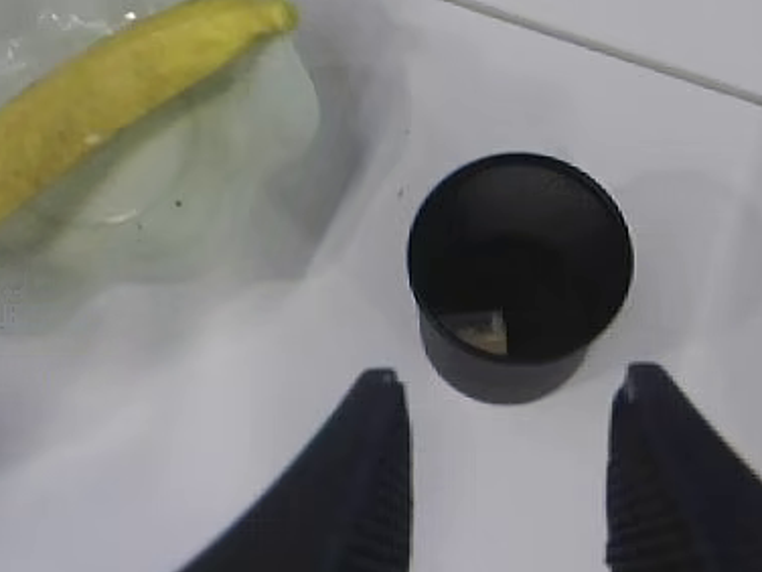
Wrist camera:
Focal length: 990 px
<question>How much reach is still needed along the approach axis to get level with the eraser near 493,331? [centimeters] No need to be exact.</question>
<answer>Estimated 27 centimeters.</answer>
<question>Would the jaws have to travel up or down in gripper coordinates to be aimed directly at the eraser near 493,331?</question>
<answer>Shift down.</answer>
